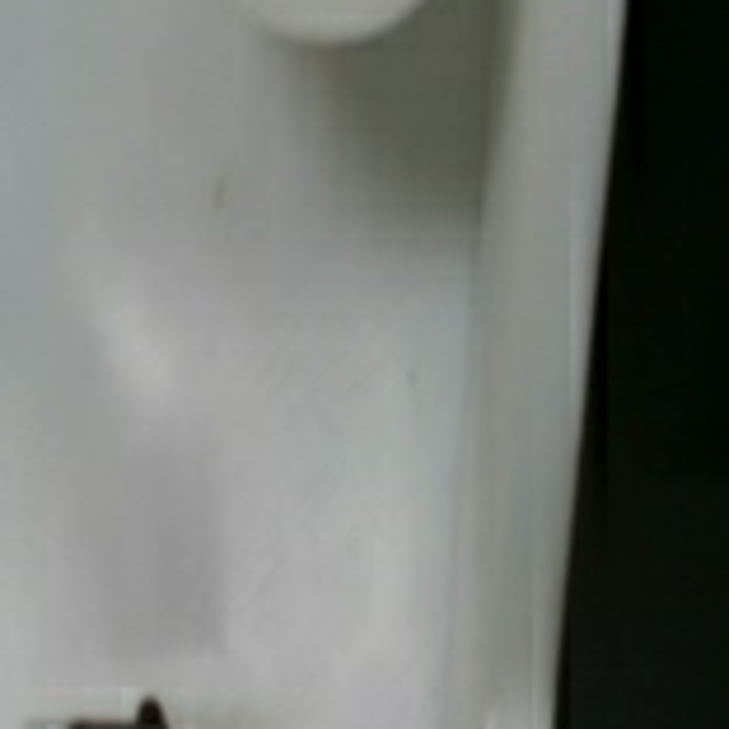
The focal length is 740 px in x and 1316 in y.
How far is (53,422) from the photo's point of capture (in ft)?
0.34

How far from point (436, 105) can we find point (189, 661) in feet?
0.19

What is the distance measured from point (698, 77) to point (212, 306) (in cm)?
6.6

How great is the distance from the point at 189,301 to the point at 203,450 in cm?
1.2

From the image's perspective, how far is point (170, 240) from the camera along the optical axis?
0.324 feet

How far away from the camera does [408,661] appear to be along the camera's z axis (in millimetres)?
109

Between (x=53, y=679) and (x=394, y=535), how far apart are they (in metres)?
0.05

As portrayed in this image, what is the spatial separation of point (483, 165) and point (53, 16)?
0.177 feet

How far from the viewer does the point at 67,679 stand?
0.361ft

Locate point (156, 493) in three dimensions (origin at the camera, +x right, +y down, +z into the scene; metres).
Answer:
(-0.028, 0.010, 0.105)

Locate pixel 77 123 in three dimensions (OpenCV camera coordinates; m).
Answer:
(-0.036, -0.017, 0.097)

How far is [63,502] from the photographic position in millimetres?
105

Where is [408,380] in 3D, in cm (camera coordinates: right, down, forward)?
(0.6, 0.1, 10.1)

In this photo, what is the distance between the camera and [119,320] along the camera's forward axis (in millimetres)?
101

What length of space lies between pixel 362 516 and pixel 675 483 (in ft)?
0.15

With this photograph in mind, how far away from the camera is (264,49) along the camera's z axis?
94 millimetres

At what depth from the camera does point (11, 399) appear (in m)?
0.10

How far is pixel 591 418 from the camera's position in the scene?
0.334ft
